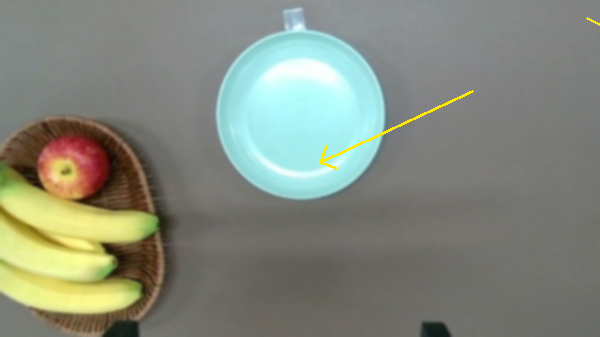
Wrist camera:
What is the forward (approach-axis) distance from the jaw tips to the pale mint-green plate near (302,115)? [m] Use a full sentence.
The axial distance from the jaws to the pale mint-green plate near (302,115) is 0.416 m.
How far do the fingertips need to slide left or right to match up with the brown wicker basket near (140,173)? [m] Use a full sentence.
The side-to-side move that centers the gripper on the brown wicker basket near (140,173) is 0.194 m to the left.
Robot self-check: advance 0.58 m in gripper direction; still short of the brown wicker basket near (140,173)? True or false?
false
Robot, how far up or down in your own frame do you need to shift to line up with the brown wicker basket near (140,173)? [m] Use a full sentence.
The gripper's vertical error to the brown wicker basket near (140,173), expressed in its own frame, is 0.002 m up.
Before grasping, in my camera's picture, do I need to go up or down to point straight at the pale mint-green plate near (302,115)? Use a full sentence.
In the gripper's camera frame, the direction toward the pale mint-green plate near (302,115) is up.
